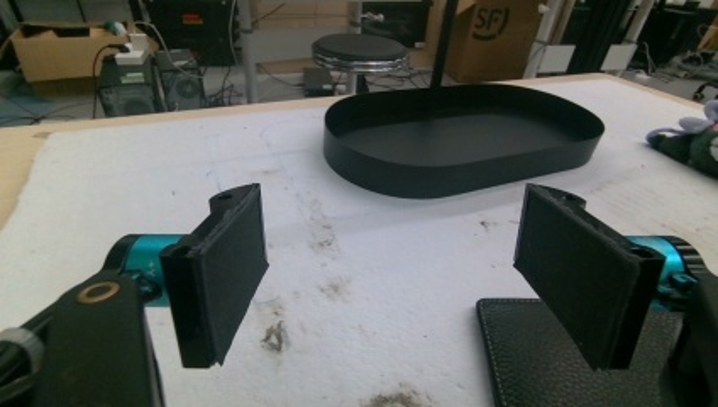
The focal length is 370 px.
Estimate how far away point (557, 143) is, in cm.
39.7
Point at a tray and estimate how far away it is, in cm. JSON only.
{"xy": [439, 141], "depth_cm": 37.9}
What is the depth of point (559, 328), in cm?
19.5
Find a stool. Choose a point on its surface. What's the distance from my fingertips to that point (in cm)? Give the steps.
Where the fingertips would meet: pixel (390, 227), depth ≈ 11.4 cm
Stool: pixel (358, 55), depth ≈ 111.4 cm
Ahead = object depth - fingertip depth = 111.4 - 11.4 = 100.0 cm
Right of the fingertips ≈ -1.3 cm
Down from the fingertips ≈ -45.8 cm
Total distance = √(ahead² + right² + down²) = √(100.0² + (-1.3)² + (-45.8)²) = 110.0 cm
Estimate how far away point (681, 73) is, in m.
3.225
